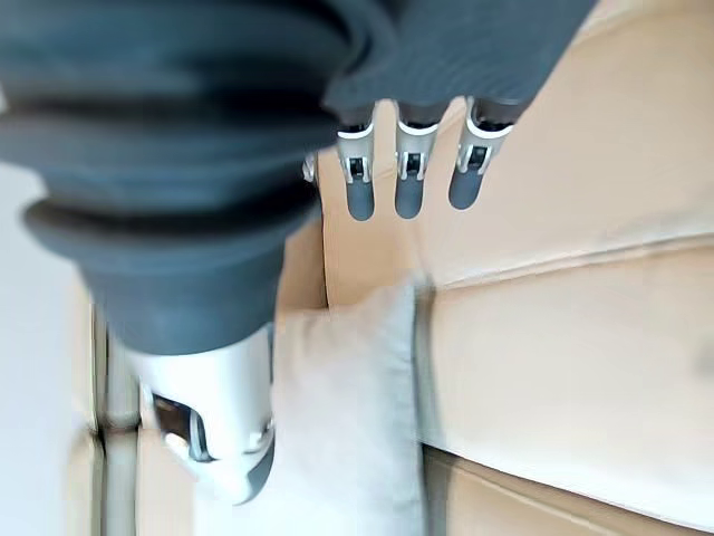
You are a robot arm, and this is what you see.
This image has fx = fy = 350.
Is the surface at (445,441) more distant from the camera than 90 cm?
no

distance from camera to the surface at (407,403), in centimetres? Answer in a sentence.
Its depth is about 41 cm.

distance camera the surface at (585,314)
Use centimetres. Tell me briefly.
Depth: 29 cm.

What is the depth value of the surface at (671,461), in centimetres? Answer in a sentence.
Its depth is about 25 cm.

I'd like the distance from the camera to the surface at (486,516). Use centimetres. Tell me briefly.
37 cm.

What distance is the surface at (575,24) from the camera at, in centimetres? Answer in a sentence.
The surface at (575,24) sits about 6 cm away.

